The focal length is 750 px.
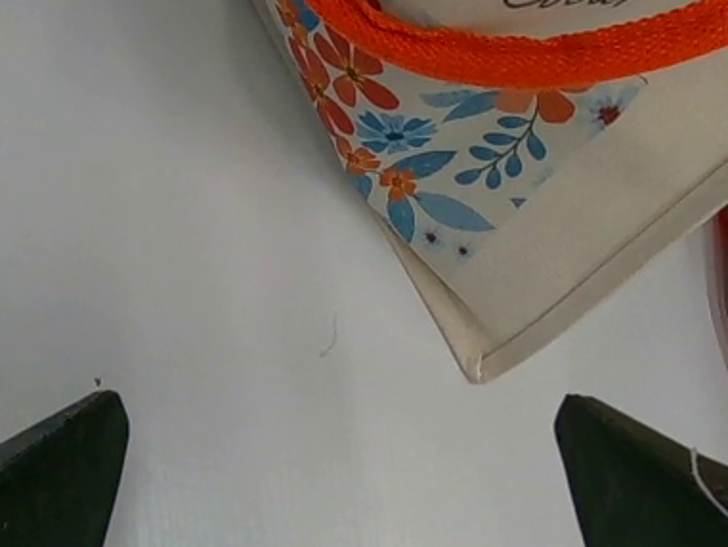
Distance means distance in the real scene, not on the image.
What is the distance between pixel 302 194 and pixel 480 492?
16.9 centimetres

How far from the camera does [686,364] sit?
1.542 feet

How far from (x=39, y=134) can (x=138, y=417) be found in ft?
0.39

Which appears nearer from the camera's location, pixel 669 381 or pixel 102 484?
pixel 102 484

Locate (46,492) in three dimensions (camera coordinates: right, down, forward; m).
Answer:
(-0.049, 0.033, 0.111)

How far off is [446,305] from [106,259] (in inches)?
6.53

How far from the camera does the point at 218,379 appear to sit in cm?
30.9

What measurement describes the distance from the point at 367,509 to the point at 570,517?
0.12 metres

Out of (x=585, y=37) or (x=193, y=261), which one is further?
(x=193, y=261)

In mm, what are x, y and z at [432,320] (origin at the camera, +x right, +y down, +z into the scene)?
(34, 24, 375)

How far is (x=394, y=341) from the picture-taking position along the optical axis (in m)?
0.36

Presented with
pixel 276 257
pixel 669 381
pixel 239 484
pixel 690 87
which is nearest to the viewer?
pixel 690 87

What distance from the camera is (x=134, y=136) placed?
0.32m

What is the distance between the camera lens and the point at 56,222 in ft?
0.96

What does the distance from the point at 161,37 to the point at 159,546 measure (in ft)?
0.72

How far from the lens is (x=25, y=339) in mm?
275

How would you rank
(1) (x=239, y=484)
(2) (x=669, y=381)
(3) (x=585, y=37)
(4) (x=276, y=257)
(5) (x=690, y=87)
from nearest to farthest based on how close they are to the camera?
1. (3) (x=585, y=37)
2. (5) (x=690, y=87)
3. (1) (x=239, y=484)
4. (4) (x=276, y=257)
5. (2) (x=669, y=381)

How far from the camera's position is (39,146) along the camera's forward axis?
0.30m

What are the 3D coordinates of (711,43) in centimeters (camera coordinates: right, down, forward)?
(9.4, -6.2, 20.6)

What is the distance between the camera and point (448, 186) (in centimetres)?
33.4

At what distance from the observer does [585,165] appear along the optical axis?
303 millimetres

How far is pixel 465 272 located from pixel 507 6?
149 millimetres

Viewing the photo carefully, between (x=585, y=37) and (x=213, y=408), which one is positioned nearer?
(x=585, y=37)
